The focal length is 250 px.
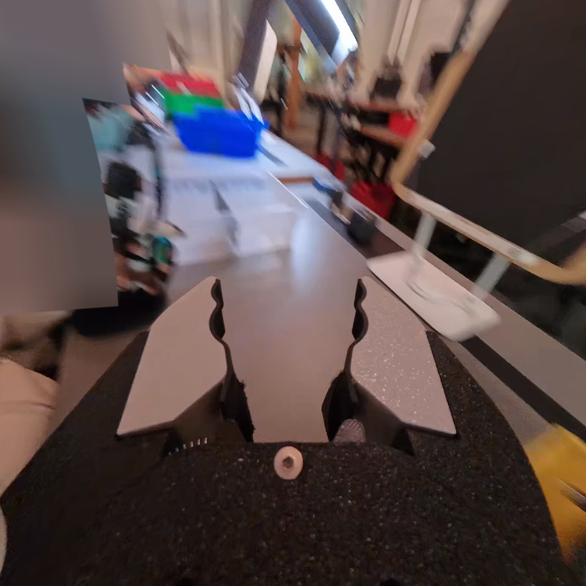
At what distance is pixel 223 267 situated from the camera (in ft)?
1.616

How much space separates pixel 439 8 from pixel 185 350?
6467 millimetres

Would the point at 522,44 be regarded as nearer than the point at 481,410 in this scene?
No

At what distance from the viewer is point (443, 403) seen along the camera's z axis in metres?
0.066

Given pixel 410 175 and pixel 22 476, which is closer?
pixel 22 476

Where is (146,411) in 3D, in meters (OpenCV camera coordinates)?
(-0.037, 0.030, 0.063)

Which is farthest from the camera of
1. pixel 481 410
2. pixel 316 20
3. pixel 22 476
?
pixel 316 20

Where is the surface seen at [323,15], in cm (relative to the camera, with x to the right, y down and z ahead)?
(8.5, -76.0, 67.4)

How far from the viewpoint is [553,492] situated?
8.37 inches

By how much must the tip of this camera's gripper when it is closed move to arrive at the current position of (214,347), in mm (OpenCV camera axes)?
(-24, 26, -63)

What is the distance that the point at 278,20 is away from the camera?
4.552 meters

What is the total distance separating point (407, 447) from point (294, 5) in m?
1.256

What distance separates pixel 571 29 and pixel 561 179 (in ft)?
0.576

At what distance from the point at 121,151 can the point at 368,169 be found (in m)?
2.505

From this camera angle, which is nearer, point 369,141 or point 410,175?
point 410,175

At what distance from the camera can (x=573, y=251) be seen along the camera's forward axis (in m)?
0.304

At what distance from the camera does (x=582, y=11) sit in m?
0.290

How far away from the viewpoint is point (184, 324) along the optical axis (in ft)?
0.297

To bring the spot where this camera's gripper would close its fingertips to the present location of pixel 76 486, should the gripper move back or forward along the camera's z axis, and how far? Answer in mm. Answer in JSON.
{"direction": "back", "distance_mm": 95}

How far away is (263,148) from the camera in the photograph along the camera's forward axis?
1.053m

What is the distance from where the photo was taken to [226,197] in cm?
63.3

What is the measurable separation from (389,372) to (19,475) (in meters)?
0.354

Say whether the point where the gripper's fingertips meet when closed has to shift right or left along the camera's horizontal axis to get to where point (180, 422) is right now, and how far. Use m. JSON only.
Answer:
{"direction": "left", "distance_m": 0.026}

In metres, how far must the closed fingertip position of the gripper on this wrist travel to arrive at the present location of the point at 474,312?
0.490

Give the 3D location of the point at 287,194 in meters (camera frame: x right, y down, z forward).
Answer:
(-0.013, -0.226, 0.562)

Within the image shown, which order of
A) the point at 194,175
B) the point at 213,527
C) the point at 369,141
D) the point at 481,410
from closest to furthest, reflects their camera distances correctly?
the point at 213,527
the point at 481,410
the point at 194,175
the point at 369,141

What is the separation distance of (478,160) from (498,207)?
3.17 inches
